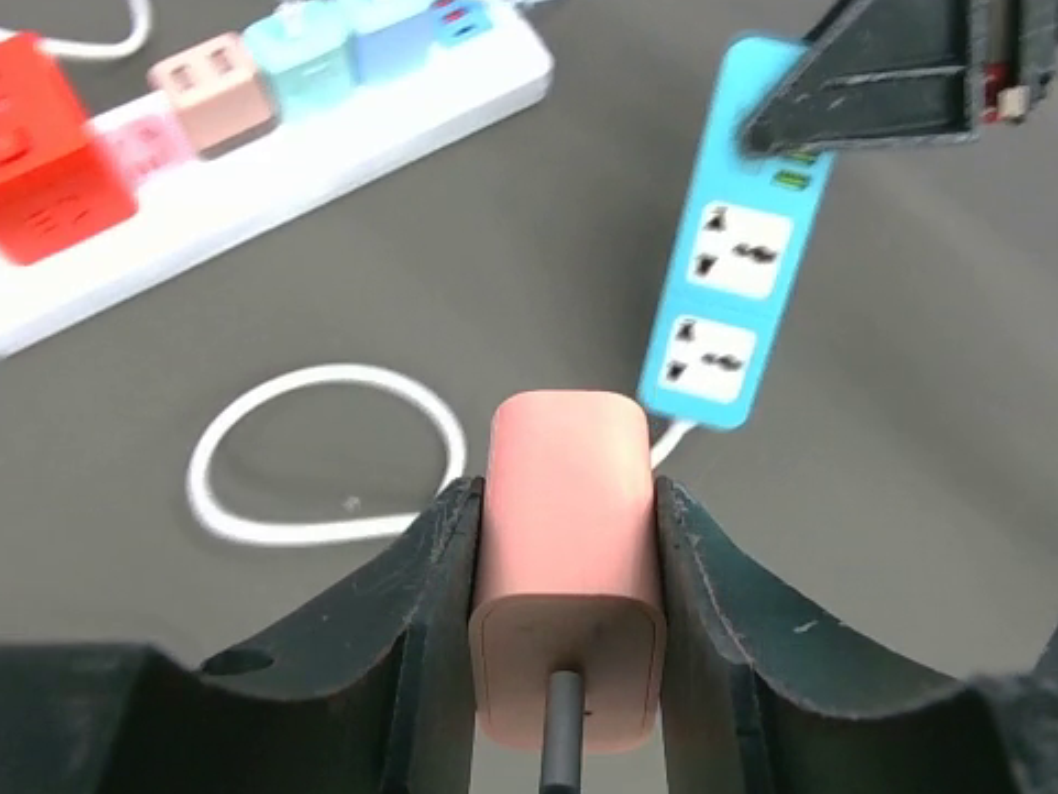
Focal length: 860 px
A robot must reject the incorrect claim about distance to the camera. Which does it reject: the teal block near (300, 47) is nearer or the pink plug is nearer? the teal block is nearer
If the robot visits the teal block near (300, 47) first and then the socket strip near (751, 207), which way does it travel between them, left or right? right
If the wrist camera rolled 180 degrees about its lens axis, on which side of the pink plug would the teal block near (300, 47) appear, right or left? right
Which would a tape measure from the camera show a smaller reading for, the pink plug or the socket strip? the pink plug
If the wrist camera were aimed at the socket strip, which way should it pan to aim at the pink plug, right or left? left
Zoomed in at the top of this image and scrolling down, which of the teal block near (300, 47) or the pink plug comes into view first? the teal block
